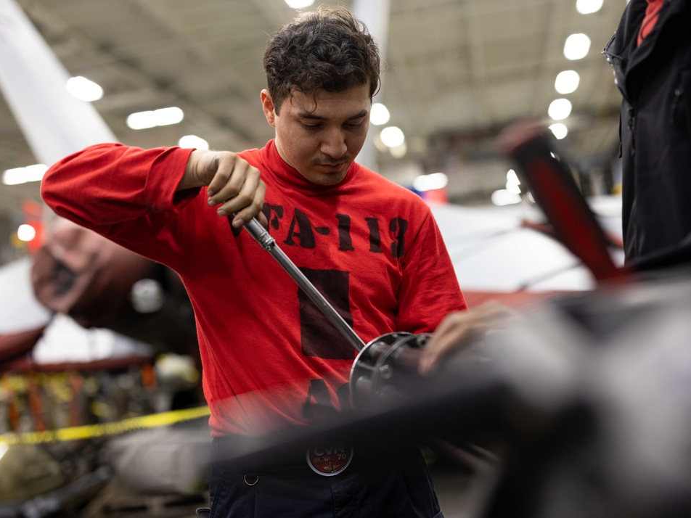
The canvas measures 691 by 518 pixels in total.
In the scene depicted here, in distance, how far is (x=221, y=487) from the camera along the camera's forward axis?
3.67ft

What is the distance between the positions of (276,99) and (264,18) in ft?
27.5

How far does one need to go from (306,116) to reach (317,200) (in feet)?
0.59

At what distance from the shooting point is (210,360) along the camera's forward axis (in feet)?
3.96

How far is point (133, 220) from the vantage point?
112 cm

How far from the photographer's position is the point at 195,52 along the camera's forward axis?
9.78 m

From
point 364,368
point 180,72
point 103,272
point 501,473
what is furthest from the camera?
point 180,72

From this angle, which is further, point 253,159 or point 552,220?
point 253,159

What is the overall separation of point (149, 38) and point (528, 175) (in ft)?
32.1

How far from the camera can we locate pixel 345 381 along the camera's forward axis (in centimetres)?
109

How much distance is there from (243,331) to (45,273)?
2.42 meters

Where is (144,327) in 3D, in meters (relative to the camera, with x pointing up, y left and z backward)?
(-0.42, 1.23, -3.74)

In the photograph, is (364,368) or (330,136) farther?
(330,136)

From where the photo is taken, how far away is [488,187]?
19.3m

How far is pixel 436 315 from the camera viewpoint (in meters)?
1.22

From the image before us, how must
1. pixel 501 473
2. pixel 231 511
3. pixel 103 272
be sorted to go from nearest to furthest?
pixel 501 473
pixel 231 511
pixel 103 272

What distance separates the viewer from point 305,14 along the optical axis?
128 centimetres

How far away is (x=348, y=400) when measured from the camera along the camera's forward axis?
2.92 ft

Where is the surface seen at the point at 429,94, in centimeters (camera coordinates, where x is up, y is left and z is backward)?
(345, -176, -1278)

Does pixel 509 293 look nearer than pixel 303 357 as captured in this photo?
No

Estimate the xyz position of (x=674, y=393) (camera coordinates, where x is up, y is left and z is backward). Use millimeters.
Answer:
(-78, -192, -353)

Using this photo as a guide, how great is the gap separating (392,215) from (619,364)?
0.94 meters

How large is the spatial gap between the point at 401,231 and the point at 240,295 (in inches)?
14.5
